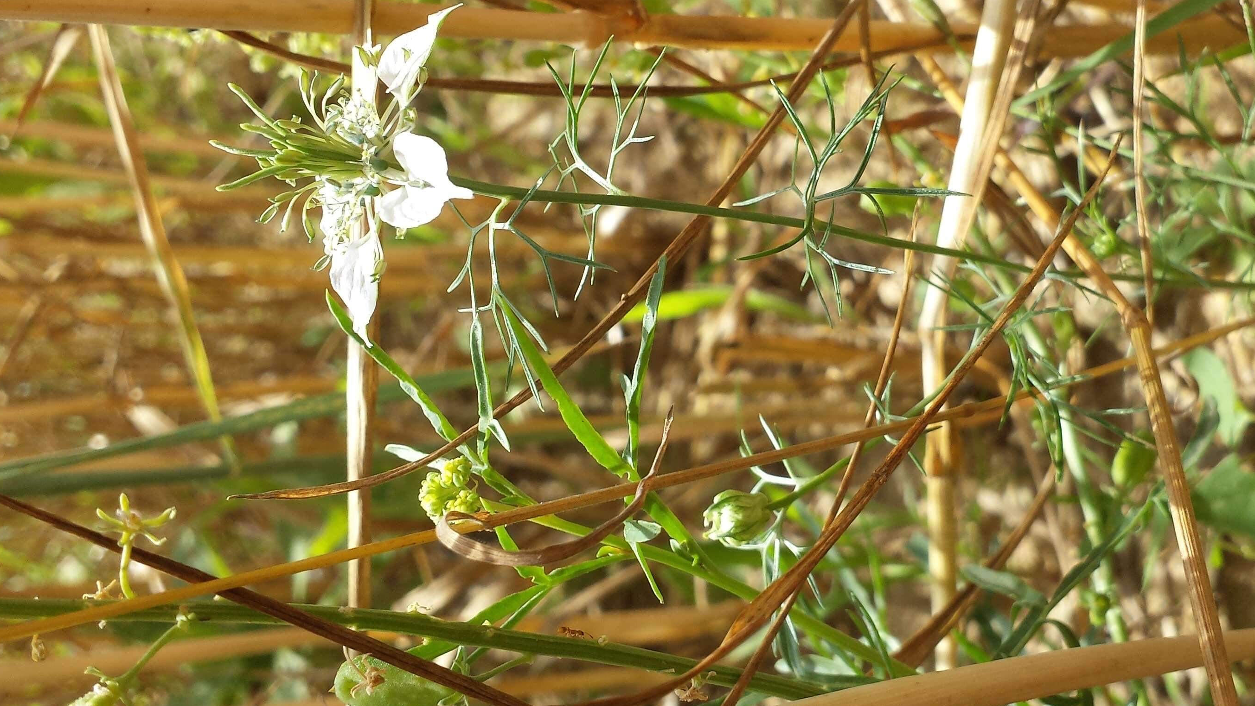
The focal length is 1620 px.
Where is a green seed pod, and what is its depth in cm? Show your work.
Pixel: (383, 688)
Edge pixels: (334, 681), (443, 700)
Apparent size = sqrt((443 - 334)^2 + (700 - 681)^2) = 111 px
Physical size ≈ 1.1 cm
Depth = focal length * physical size / apparent size = 1620 * 1.1 / 111 = 16.1 cm
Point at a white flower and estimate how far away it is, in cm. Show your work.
Pixel: (351, 253)
Edge pixels: (339, 189), (364, 332)
Apparent size = sqrt((364 - 339)^2 + (332 - 189)^2) = 145 px
Physical size ≈ 1.5 cm
Depth = focal length * physical size / apparent size = 1620 * 1.5 / 145 = 16.8 cm
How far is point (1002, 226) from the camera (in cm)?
26.3
